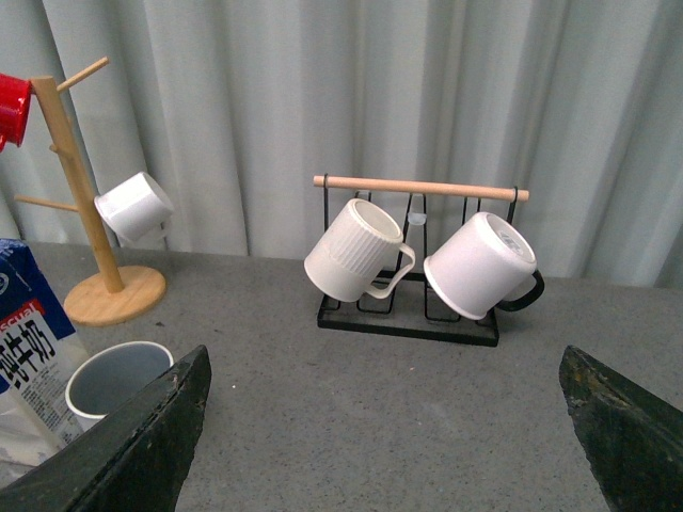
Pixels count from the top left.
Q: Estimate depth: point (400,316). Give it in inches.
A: Around 21.9 in
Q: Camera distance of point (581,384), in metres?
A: Around 0.091 m
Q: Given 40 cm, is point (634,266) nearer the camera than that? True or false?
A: False
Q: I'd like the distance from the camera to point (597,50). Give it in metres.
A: Around 0.514 m
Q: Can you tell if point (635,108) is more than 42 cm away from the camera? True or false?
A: True
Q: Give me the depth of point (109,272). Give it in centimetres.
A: Around 57.3 cm
